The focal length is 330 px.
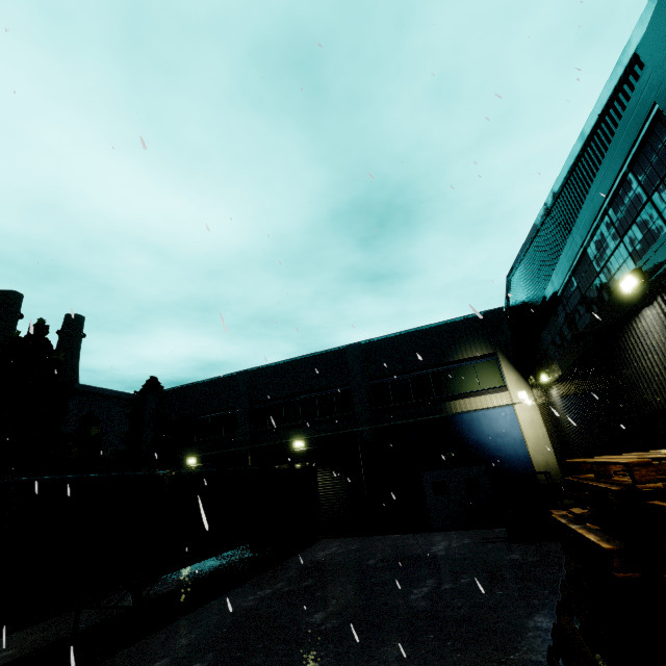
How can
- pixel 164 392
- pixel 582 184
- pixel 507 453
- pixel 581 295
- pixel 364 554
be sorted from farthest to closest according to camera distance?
pixel 164 392 > pixel 507 453 > pixel 364 554 > pixel 581 295 > pixel 582 184

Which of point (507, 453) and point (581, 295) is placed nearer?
point (581, 295)

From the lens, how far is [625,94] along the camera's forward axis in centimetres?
533

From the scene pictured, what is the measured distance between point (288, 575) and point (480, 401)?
11.6 meters

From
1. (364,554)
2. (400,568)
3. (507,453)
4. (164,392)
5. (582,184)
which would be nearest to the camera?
(582,184)

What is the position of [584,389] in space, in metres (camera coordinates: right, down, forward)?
(7.70, 1.74, 10.20)

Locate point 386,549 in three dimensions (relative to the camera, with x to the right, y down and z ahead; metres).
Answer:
(2.14, 8.66, 13.30)

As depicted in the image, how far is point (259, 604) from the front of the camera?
904 cm

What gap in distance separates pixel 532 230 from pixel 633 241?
4.66 meters

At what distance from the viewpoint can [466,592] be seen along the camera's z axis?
8086mm

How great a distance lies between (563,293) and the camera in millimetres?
10297

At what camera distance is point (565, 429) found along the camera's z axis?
13156 millimetres

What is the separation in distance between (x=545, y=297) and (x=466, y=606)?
944 centimetres

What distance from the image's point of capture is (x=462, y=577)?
362 inches

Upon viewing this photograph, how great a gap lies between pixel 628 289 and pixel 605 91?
11.4 ft

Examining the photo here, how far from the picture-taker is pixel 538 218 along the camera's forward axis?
988 cm

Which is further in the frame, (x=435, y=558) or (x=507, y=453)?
(x=507, y=453)

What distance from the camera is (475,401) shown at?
17.0 metres

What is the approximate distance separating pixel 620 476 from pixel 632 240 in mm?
4810

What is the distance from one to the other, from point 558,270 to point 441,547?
34.9 ft

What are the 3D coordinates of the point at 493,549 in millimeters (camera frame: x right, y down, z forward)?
(5526, 7457, 11445)

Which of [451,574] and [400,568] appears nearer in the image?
[451,574]

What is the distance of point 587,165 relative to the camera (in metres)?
6.93
